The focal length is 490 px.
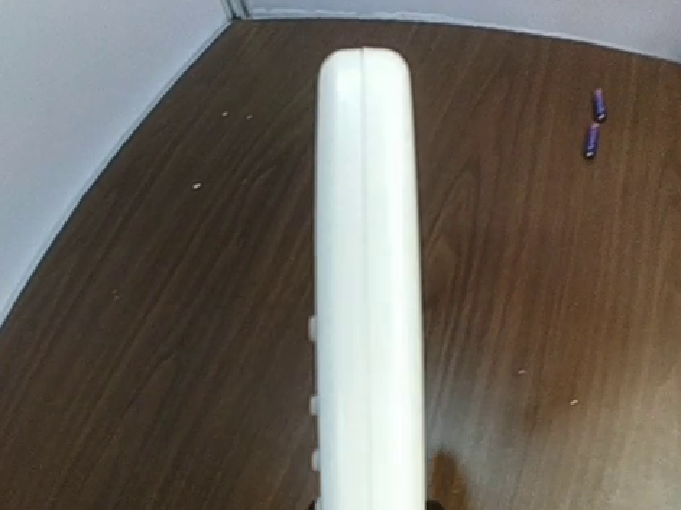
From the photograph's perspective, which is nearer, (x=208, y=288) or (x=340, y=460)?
(x=340, y=460)

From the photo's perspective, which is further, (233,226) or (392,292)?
(233,226)

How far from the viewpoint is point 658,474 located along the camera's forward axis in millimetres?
247

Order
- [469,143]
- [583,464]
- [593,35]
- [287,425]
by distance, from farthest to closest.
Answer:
[593,35], [469,143], [287,425], [583,464]

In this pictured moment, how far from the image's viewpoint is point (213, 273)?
417mm

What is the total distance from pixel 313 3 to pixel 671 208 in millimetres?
566

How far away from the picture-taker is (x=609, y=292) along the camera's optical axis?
1.070ft

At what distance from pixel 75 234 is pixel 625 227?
549 mm

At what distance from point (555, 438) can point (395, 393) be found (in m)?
0.268

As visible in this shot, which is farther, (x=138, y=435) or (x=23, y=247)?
(x=23, y=247)

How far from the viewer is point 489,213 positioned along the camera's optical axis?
0.390 metres

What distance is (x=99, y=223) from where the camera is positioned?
49.4 centimetres

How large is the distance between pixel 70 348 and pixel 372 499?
1.424 ft

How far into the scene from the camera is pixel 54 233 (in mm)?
506

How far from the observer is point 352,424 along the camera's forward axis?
68 millimetres

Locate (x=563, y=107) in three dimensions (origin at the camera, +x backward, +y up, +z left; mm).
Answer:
(-444, 152, -224)

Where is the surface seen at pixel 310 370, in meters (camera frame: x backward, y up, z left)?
(-0.347, -0.084, 0.022)

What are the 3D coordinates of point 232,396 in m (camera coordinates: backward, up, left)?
(-0.348, -0.105, 0.082)

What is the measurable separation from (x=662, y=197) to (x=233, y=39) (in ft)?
1.943

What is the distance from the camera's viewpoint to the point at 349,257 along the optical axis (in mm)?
73

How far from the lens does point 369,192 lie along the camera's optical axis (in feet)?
0.244

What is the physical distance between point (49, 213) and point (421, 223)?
0.436 metres

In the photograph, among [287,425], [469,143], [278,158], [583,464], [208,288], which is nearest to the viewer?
[583,464]
